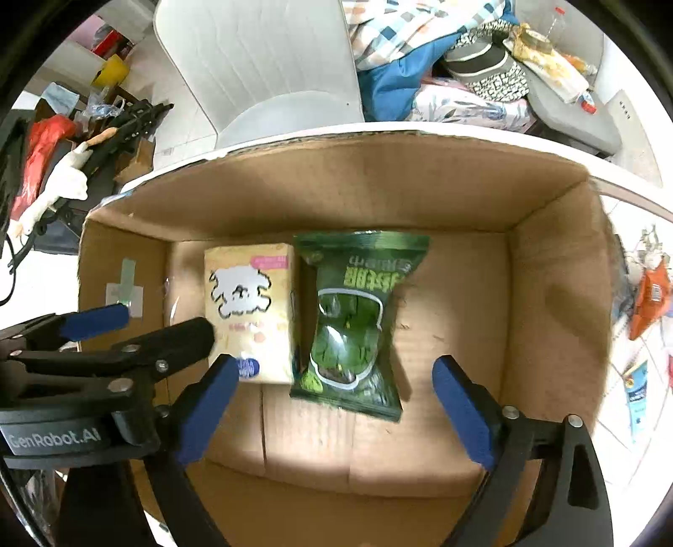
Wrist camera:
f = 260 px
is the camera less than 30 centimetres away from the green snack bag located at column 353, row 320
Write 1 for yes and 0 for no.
1
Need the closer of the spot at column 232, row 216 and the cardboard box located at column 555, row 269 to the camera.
The cardboard box located at column 555, row 269 is nearer the lens.
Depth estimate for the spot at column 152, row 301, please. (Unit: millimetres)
Its depth is about 211 millimetres.
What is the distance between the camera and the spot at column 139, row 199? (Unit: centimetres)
Estimated at 11.9 centimetres.
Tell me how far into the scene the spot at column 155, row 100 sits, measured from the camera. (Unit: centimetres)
The depth is 118.3 centimetres.
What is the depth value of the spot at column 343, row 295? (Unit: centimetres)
Approximately 14.2 centimetres.
